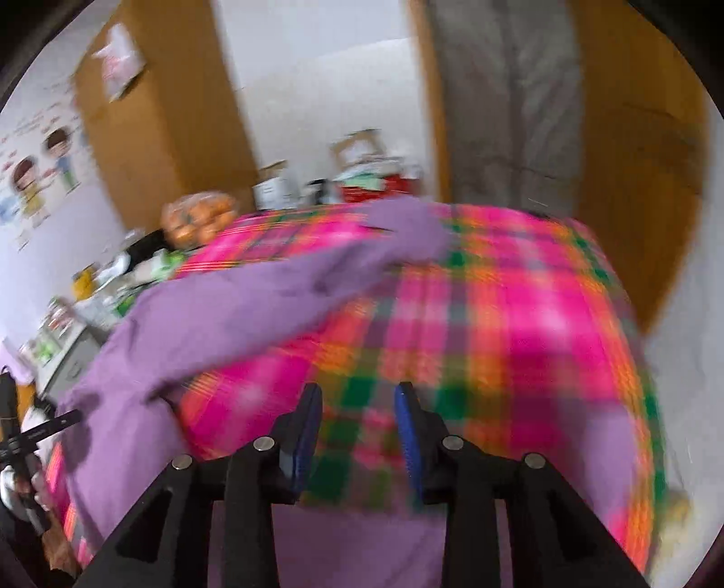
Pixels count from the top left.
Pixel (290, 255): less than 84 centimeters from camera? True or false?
true
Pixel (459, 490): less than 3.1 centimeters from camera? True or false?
false
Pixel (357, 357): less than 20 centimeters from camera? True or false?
false
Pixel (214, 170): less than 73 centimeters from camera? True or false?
false
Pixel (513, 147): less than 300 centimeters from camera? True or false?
true
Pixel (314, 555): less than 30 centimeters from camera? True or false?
true
